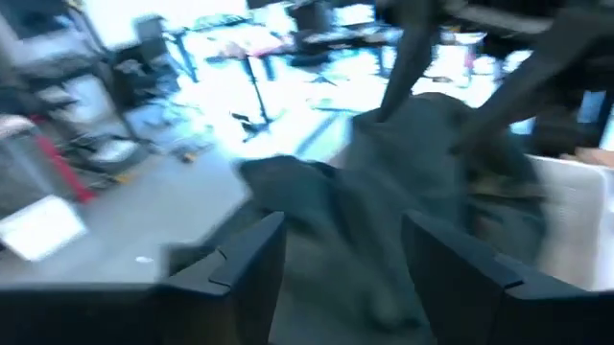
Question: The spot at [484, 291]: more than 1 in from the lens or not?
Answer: yes

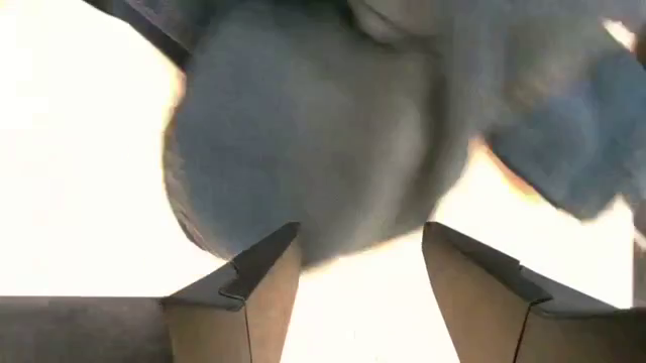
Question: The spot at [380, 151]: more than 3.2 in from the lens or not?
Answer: yes

